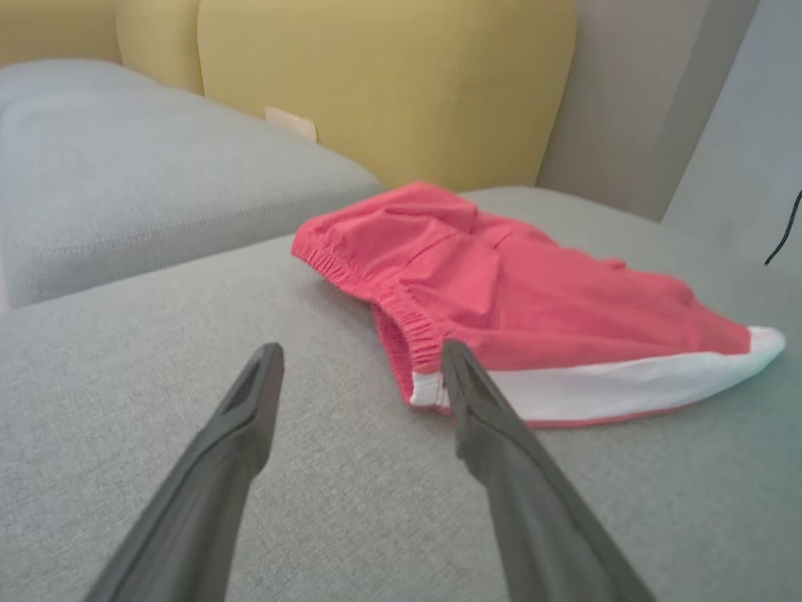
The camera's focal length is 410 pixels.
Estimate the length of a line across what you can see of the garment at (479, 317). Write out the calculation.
Physical span ≈ 25.9 cm
Opposite edges: (293, 246), (697, 401)
Apparent span = √((697 − 293)² + (401 − 246)²) = 433 px
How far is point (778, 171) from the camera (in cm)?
72.8
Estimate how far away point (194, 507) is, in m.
0.06
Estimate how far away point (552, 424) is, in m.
0.21
